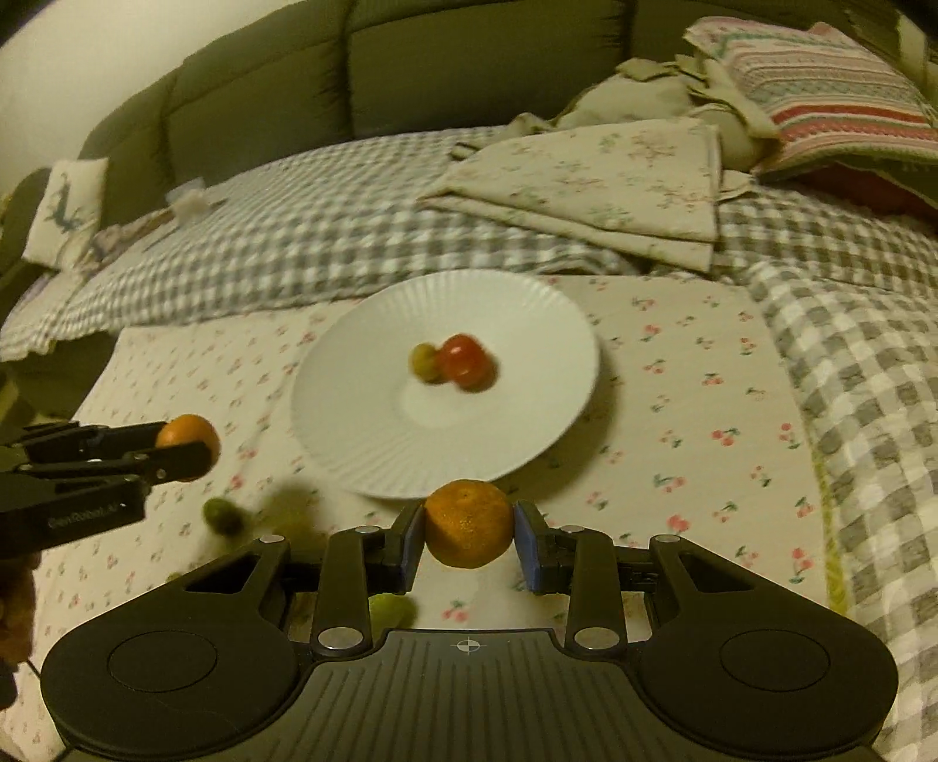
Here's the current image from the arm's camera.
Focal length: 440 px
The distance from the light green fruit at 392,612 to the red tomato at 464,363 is 166 millimetres.
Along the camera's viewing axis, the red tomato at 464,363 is 295 millimetres out.
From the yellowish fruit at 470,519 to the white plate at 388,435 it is 169 millimetres.
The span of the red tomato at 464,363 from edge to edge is 39 millimetres.
